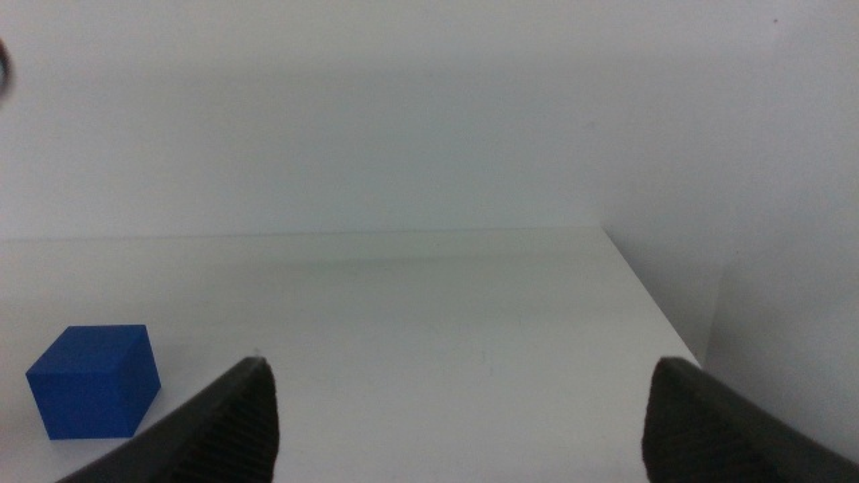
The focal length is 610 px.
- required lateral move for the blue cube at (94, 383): Left.
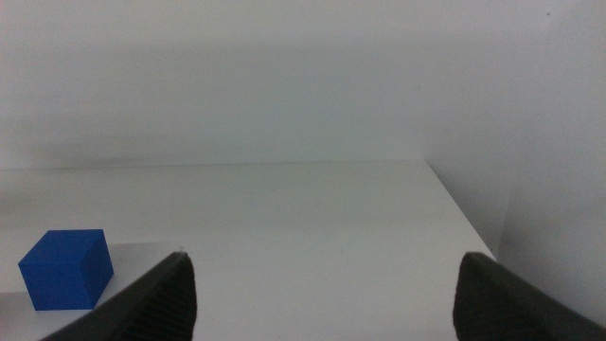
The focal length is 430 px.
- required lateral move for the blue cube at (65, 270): Left.
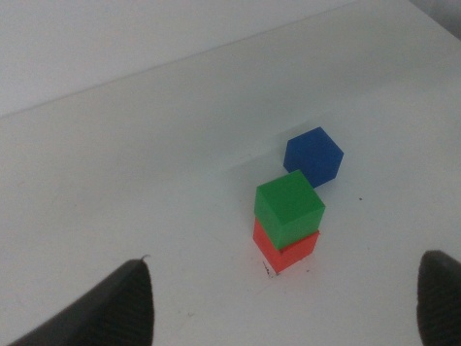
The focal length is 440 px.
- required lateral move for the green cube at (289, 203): Right.
